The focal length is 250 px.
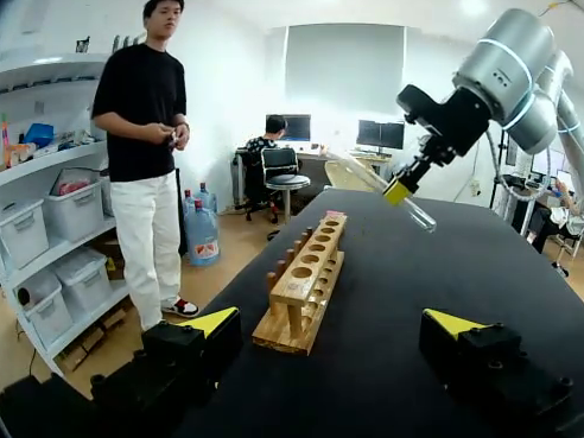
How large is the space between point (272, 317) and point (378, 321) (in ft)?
0.454

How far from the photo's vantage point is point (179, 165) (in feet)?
7.002

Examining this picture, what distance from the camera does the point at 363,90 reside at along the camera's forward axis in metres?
2.471

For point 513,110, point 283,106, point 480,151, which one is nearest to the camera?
point 513,110

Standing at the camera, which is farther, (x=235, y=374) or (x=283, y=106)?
(x=283, y=106)

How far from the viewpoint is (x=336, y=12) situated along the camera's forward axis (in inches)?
78.99

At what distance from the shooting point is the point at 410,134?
2.440 metres

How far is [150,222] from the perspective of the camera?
3.162ft

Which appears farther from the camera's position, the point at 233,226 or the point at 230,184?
the point at 230,184

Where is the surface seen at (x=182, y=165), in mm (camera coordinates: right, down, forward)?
(-1044, -493, 2160)

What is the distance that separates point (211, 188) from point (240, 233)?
64.6 centimetres

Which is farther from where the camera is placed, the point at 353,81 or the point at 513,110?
the point at 353,81

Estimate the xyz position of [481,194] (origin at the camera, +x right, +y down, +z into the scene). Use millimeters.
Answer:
(2282, -317, 2400)

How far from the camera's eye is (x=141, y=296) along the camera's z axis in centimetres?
96.9

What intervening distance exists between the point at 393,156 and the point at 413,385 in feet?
8.939

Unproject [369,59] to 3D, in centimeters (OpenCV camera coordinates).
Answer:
(80.6, -180.5, 230.6)

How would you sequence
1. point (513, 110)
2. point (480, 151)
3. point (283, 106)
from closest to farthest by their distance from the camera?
point (513, 110)
point (480, 151)
point (283, 106)

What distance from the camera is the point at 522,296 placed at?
0.289 metres

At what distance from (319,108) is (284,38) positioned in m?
1.118

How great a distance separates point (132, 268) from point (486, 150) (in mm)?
3378

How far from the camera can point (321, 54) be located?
250.2cm

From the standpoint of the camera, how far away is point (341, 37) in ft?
7.625

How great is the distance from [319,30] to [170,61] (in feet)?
7.823
